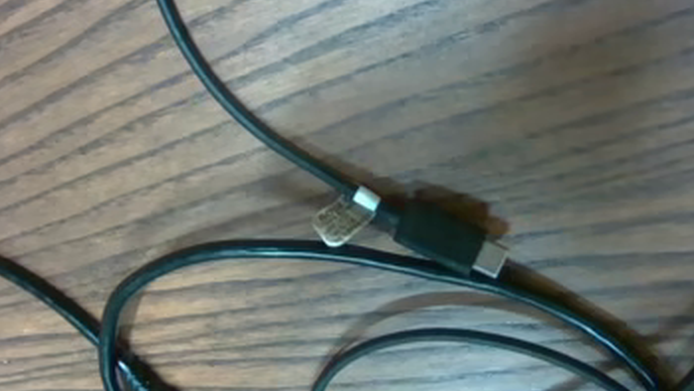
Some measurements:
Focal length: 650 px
Prompt: Estimate the camera's range to the spot at pixel 159,145. Measure in cm.
Response: 17.7 cm.

Prompt: Guess how far the spot at pixel 217,298 is from the lens. Measure in cm.
Response: 18.9 cm.

Prompt: Depth to the spot at pixel 187,278, please. Measure in cm.
Response: 18.9 cm.

Prompt: Is the spot at pixel 544,274 at less than 10 cm from the camera?
Response: No.

Prompt: What is the true 3D distance from the spot at pixel 365,88 to the spot at pixel 544,274? Measure in cm.
Response: 6.5 cm.

Prompt: What is the distance between the camera and the spot at pixel 645,266? Measure in cm.
Response: 15.7 cm.

Prompt: What's the spatial distance between the spot at pixel 187,278 and the spot at pixel 645,266? Measure in cm.
Response: 12.5 cm.

Prompt: Distance from the spot at pixel 159,145 to the spot at pixel 217,298? Measure in cm.
Response: 4.7 cm.

